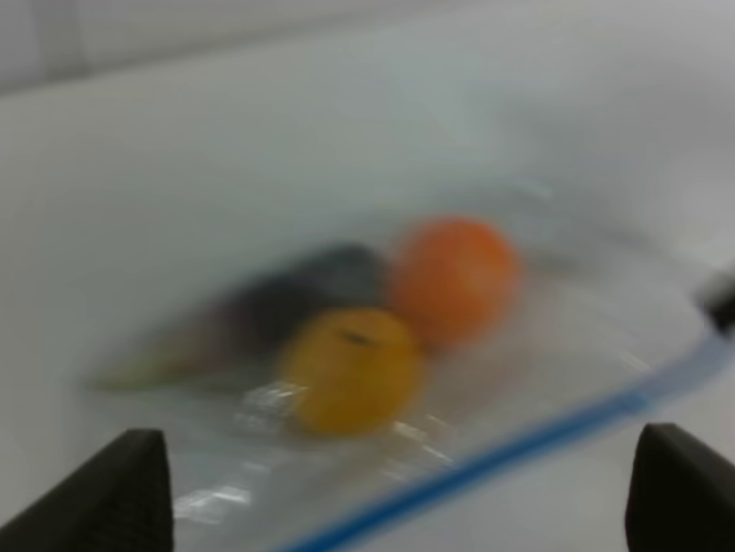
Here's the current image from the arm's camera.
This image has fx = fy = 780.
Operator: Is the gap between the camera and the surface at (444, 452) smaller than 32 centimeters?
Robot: Nope
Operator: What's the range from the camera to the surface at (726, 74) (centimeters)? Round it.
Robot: 62 centimeters
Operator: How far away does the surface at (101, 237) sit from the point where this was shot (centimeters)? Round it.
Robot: 47 centimeters
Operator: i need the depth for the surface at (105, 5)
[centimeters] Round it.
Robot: 54 centimeters
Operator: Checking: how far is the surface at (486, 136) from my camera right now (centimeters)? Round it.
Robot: 55 centimeters
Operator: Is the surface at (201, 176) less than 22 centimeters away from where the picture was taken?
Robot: Nope
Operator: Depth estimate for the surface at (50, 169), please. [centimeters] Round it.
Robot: 50 centimeters
